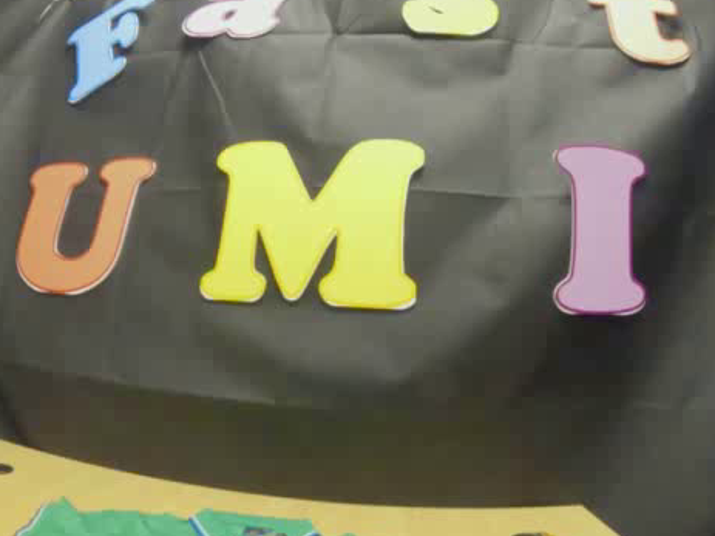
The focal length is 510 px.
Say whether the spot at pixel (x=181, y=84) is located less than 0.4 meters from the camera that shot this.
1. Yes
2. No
2. No
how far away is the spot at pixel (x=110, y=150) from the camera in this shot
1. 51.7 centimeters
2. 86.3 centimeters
2. 86.3 centimeters
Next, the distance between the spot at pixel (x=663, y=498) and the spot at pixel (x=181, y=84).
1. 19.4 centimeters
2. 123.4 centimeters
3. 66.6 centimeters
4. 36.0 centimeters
2. 123.4 centimeters
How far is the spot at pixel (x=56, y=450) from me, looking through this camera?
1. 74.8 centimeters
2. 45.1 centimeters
1. 74.8 centimeters
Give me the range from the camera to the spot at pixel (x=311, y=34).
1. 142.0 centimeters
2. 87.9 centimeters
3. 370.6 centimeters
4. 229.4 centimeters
2. 87.9 centimeters
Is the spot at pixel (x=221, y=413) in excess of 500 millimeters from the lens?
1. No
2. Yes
2. Yes
